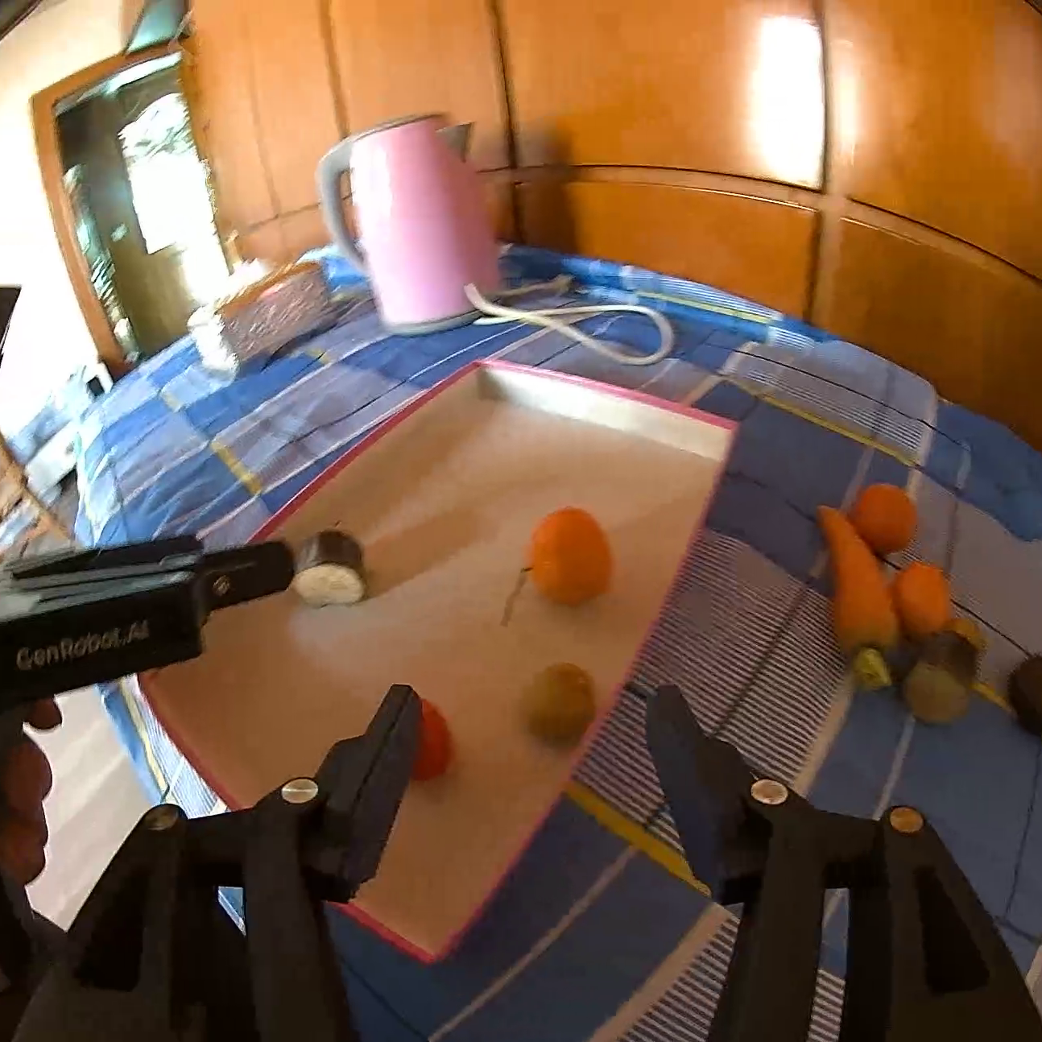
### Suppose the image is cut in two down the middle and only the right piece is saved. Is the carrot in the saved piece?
yes

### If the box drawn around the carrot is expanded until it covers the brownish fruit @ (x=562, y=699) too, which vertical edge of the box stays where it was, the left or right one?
right

